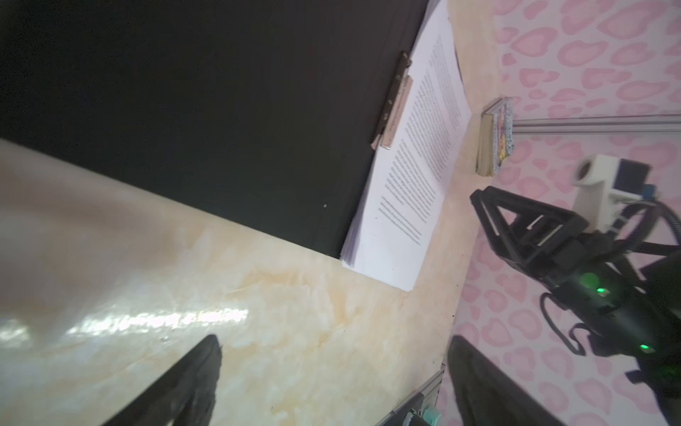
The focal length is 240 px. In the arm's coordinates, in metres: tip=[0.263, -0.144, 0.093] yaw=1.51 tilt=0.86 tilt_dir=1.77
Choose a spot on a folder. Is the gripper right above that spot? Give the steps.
Folder: pixel (220, 110)
Spot straight below the gripper: (231, 278)
Error right in the picture ≈ 0.004 m
Error up in the picture ≈ 0.088 m
Picture right, in the arm's axes = (cos(yaw), sin(yaw)) = (cos(1.51), sin(1.51)) = (0.061, 0.998)
Picture up, in the arm's axes = (-sin(yaw), cos(yaw)) = (-0.998, 0.061)
Move = error right * picture right + error up * picture up = 0.004 * (0.061, 0.998) + 0.088 * (-0.998, 0.061) = (-0.088, 0.009) m
Goal = tip + move = (0.263, -0.144) + (-0.088, 0.009) = (0.175, -0.135) m
Length of the move = sqrt((-0.088)^2 + 0.009^2) = 0.088 m
Lined up (within 0.02 m)? 0.088 >= 0.02, so no
